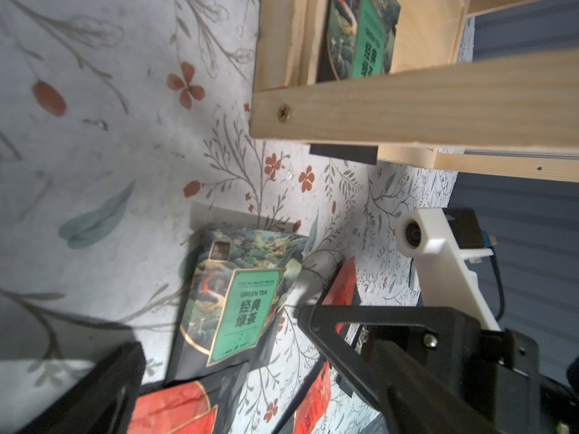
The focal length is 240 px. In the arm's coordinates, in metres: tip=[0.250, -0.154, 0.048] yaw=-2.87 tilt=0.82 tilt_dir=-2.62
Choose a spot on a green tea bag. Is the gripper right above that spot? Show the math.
Green tea bag: at (238, 300)
Going straight down, the gripper lands at: (211, 319)
Gap right in the picture ≈ 0.014 m
Gap up in the picture ≈ 0.003 m
Picture right, in the arm's axes = (cos(yaw), sin(yaw)) = (cos(-2.87), sin(-2.87)) = (-0.963, -0.268)
Picture up, in the arm's axes = (-sin(yaw), cos(yaw)) = (0.268, -0.963)
Move = gap right * picture right + gap up * picture up = 0.014 * (-0.963, -0.268) + 0.003 * (0.268, -0.963) = (-0.013, -0.007) m
New position = tip + move = (0.250, -0.154) + (-0.013, -0.007) = (0.237, -0.161) m
Distance to move = sqrt((-0.013)^2 + (-0.007)^2) = 0.015 m
Lined up (within 0.02 m)? 0.015 < 0.02, so yes
